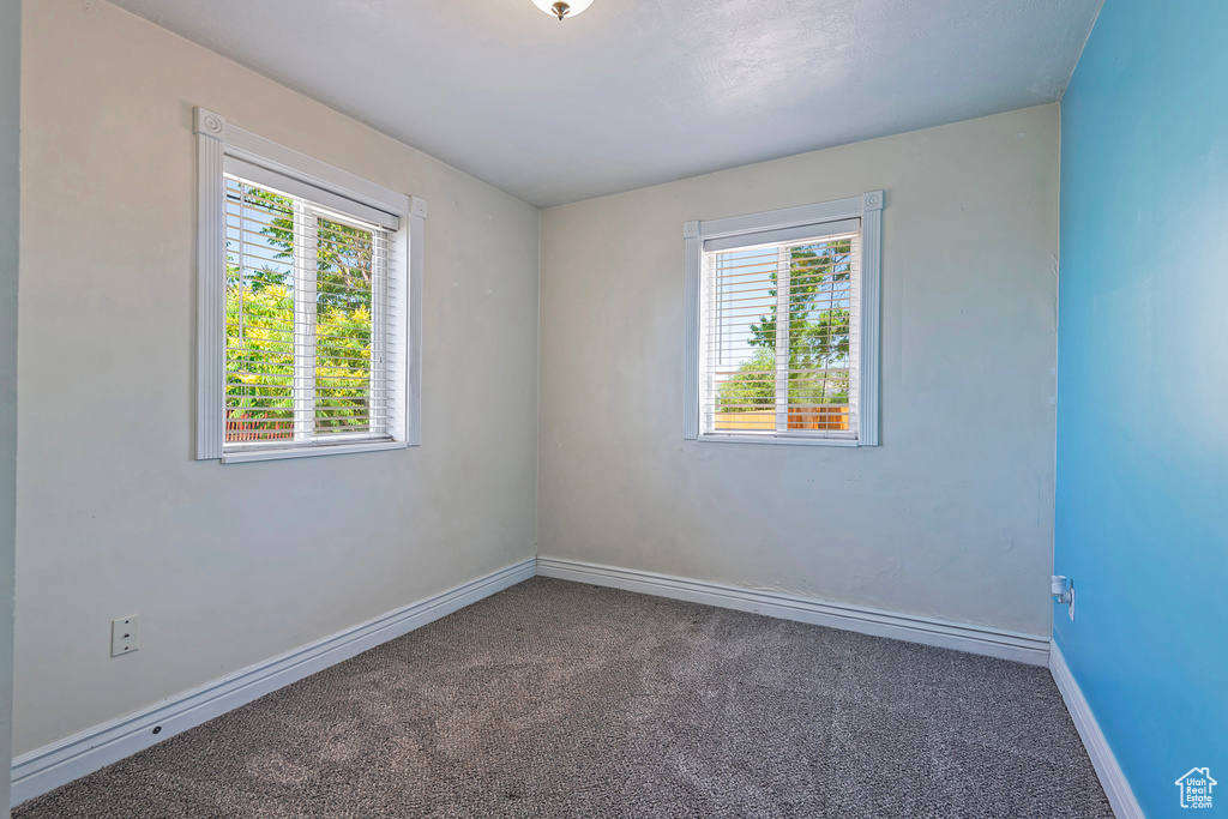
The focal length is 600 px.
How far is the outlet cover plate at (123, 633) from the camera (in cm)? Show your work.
Edge pixels: (125, 617), (124, 654)
Physical size ≈ 12.2 cm
Apparent size = sqrt((125 - 124)^2 + (654 - 617)^2) = 37 px
Depth = focal length * physical size / apparent size = 600 * 12.2 / 37 = 197.8 cm
